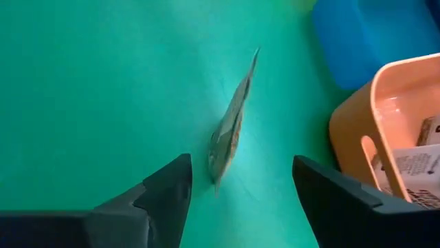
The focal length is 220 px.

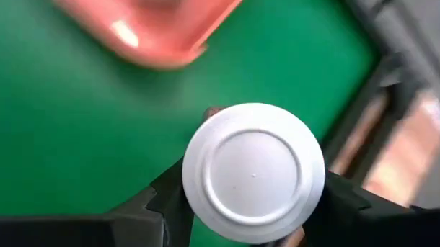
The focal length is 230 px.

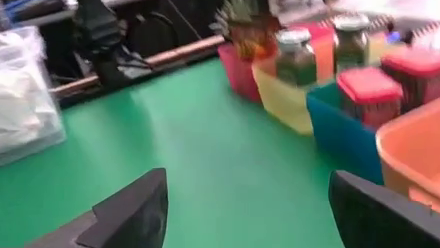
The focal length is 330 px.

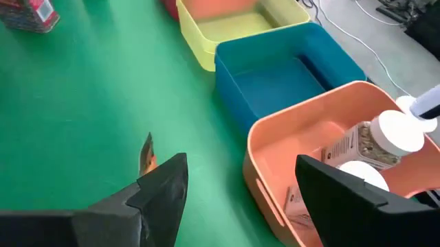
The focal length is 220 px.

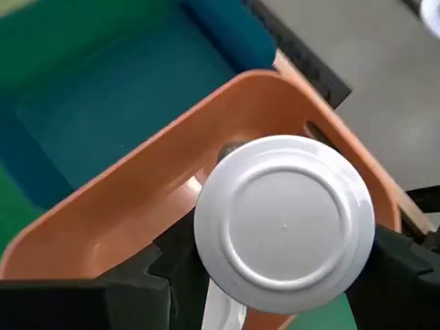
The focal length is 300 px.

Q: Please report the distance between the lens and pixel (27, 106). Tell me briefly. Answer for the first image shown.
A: It's roughly 20.4 centimeters from the lens.
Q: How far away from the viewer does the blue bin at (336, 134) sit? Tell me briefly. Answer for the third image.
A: Depth: 34.4 centimeters.
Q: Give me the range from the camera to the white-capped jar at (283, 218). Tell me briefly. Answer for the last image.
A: I'd estimate 7.3 centimeters.
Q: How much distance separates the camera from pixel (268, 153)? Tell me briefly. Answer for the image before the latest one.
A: Close to 29.4 centimeters.
